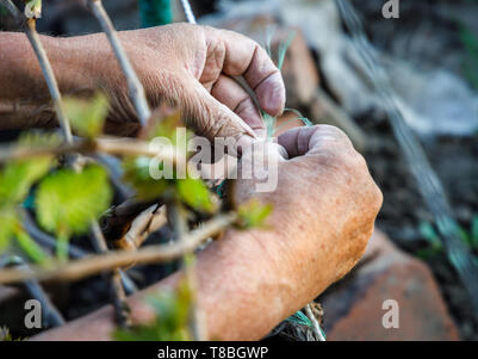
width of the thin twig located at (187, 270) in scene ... 6 mm.
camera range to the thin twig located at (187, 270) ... 443 mm.
